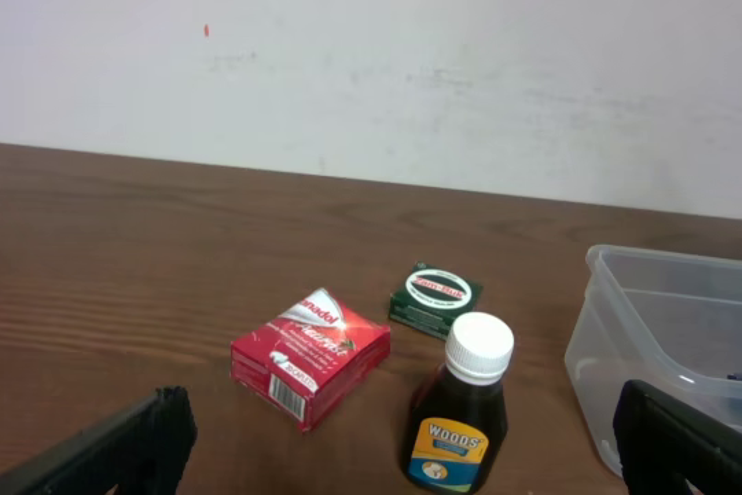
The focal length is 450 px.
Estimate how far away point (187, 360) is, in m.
0.315
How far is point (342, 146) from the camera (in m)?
0.593
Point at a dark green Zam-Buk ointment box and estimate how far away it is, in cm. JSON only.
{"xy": [437, 294], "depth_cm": 37.2}
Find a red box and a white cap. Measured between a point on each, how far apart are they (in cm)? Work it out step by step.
Red box: pixel (305, 356), depth ≈ 28.2 cm
White cap: pixel (480, 343), depth ≈ 20.3 cm
Difference across the image ≈ 9.8 cm
Depth difference = 28.2 − 20.3 = 7.9 cm
Total distance = √(difference across the image² + depth difference²) = √(9.8² + 7.9²) = 12.6 cm
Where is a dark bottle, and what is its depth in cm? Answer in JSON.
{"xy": [455, 428], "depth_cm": 22.1}
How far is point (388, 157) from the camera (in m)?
0.601
